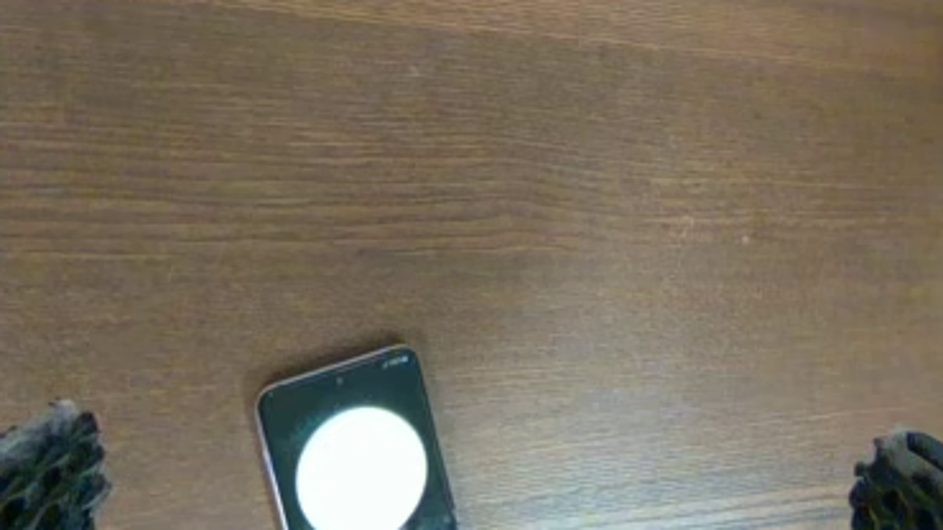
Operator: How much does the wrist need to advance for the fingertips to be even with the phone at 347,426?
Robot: Approximately 7.7 inches.
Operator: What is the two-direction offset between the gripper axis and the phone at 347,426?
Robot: 2.5 inches left and 6.9 inches down.
